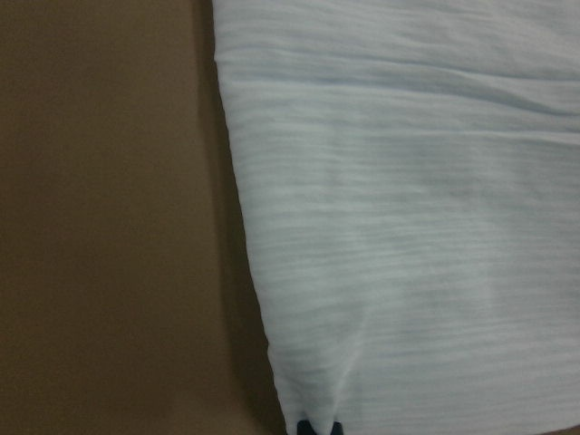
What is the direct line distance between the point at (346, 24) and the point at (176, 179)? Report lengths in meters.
0.090 m
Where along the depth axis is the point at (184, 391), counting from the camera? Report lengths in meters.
0.148 m
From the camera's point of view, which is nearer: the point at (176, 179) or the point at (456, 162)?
The point at (176, 179)
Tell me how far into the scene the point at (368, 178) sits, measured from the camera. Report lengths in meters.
0.166 m
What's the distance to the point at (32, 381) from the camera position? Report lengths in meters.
0.136 m
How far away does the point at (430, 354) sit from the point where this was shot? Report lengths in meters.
0.163 m
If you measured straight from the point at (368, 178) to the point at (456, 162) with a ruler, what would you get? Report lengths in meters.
0.041 m
